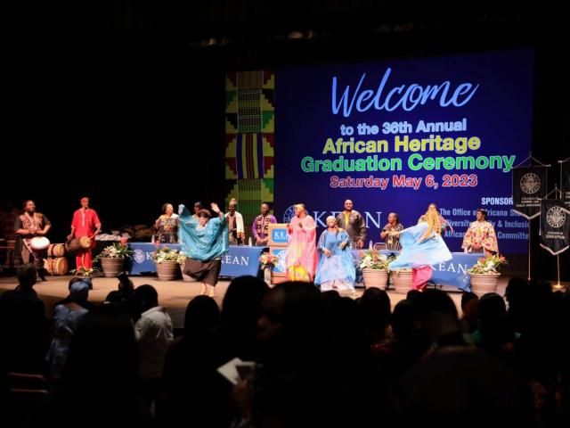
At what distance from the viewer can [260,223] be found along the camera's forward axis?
1397cm

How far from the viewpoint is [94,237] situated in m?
12.8

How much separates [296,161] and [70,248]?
200 inches

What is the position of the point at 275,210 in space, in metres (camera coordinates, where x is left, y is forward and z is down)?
(0.21, 15.21, -0.07)

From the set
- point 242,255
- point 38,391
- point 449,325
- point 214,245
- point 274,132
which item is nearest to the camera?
point 449,325

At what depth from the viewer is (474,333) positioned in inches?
145

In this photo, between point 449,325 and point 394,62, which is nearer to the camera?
point 449,325

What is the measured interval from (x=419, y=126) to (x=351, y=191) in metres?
1.94

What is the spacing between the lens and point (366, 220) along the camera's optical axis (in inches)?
559

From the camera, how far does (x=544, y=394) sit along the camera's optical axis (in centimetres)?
302

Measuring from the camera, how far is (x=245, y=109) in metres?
15.6

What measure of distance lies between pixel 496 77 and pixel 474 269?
413cm

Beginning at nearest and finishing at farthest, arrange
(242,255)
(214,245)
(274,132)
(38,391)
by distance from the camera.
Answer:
1. (38,391)
2. (214,245)
3. (242,255)
4. (274,132)

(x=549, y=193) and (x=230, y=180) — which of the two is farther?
(x=230, y=180)

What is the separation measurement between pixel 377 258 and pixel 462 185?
2836 mm

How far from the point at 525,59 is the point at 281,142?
5.27m

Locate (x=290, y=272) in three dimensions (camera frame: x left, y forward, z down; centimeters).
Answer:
(-9, 1126, 95)

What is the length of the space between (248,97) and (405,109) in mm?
3651

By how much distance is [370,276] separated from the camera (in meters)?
11.7

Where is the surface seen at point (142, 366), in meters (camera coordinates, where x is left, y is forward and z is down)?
(0.83, 4.00, 0.89)

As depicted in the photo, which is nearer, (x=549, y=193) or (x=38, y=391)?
(x=38, y=391)

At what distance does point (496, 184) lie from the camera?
13117mm

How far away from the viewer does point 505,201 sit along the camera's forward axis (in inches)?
513
